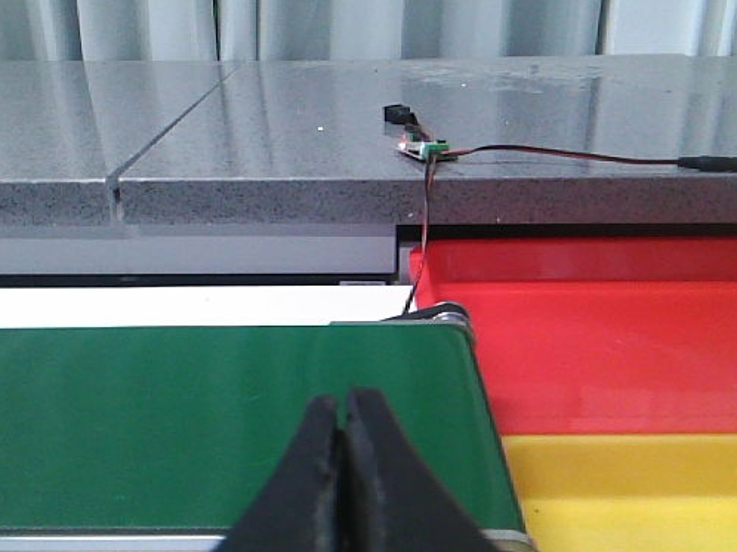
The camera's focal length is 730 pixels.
Which is the more faraway one, point (x=305, y=240) or point (x=330, y=483)?
a: point (x=305, y=240) b: point (x=330, y=483)
Answer: a
Which is the more faraway one, point (x=706, y=312) or point (x=583, y=456)?
a: point (x=706, y=312) b: point (x=583, y=456)
Answer: a
Which is the more faraway one, point (x=606, y=369) or point (x=86, y=5)?
a: point (x=86, y=5) b: point (x=606, y=369)
Answer: a
What distance is point (x=656, y=401) from the camera at?
a: 32.6 inches b: 17.9 inches c: 59.4 inches
Answer: b
What is the direct line distance between point (x=656, y=401) and point (x=706, y=312)?
a: 3.7 inches b: 2.6 inches c: 5.5 inches d: 1.8 inches
Answer: c
